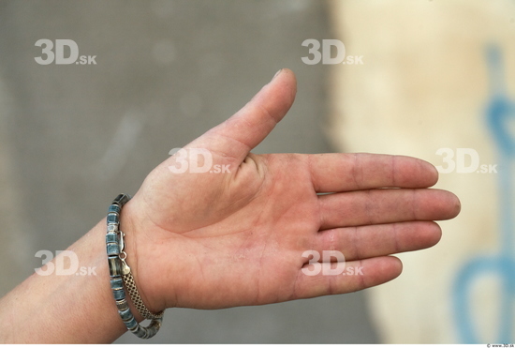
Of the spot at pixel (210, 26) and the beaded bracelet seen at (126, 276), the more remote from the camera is the spot at pixel (210, 26).
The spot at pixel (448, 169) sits 45.9 cm from the camera.
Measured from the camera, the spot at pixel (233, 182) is 35.6 cm away.
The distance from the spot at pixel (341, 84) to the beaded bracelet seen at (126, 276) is 22.1 cm.
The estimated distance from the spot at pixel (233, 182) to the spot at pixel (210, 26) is 17.2 cm.
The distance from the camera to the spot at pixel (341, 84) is 47.5 cm.
